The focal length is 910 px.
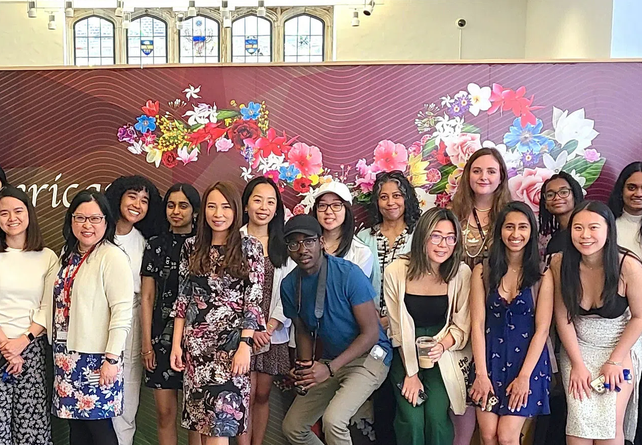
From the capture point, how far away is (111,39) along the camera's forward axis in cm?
1502

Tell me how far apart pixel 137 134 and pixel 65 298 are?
3.74ft

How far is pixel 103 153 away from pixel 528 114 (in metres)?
2.25

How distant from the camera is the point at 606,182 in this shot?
16.8ft

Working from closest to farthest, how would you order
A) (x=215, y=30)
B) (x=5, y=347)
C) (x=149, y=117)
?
(x=5, y=347) → (x=149, y=117) → (x=215, y=30)

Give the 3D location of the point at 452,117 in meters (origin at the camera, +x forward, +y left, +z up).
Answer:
(4.94, -0.68, 0.56)

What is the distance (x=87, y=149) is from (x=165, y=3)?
7.78 metres

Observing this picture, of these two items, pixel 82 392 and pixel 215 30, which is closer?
pixel 82 392

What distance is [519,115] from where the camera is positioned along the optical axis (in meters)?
5.00

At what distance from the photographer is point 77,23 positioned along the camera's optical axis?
14.5 meters

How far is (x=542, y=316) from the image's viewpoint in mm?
4169

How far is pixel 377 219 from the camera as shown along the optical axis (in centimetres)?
464

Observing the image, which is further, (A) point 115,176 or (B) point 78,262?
(A) point 115,176

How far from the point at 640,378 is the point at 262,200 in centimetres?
198

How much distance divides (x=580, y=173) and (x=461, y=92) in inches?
29.6

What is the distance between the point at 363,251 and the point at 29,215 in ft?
5.13

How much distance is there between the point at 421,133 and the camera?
194 inches

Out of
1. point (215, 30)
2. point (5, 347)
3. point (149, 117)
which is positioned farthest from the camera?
point (215, 30)

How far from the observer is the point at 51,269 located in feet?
13.1

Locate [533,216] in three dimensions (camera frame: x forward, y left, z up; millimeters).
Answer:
(4207, -917, 29)

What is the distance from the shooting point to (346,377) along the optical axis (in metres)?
4.25

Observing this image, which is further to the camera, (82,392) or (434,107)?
(434,107)

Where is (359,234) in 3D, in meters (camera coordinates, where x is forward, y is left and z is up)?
(4.51, -0.18, -0.06)
